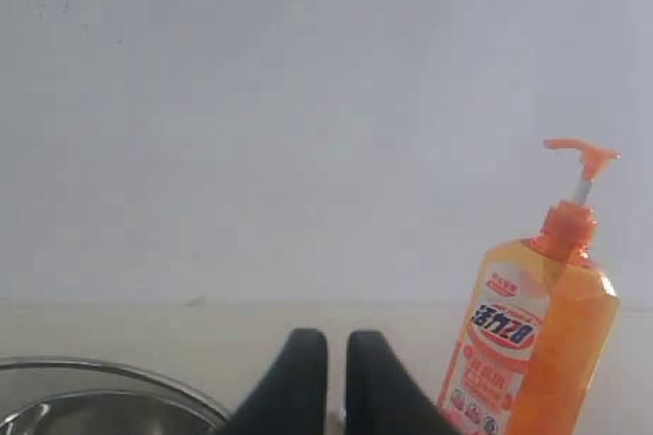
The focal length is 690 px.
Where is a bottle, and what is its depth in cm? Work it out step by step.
Pixel: (543, 302)
Endpoints: (477, 284), (606, 332)
Size in the image = √((606 - 477)² + (332 - 284)²) = 138 px
True size ≈ 9.0 cm
Depth = focal length × true size / size in the image = 690 × 9.0 / 138 = 45.0 cm
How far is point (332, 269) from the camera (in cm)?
79.1
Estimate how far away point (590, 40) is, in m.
0.777
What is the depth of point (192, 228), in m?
0.683
